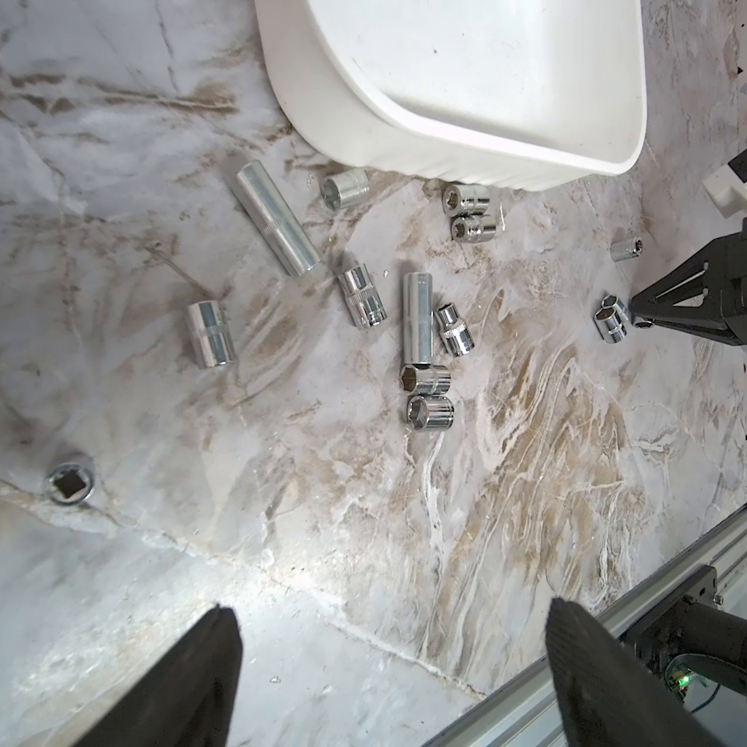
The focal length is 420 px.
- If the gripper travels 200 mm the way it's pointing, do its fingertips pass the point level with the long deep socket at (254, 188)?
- yes
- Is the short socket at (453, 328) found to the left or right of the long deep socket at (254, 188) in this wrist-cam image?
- right
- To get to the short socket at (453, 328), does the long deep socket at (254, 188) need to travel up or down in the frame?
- down
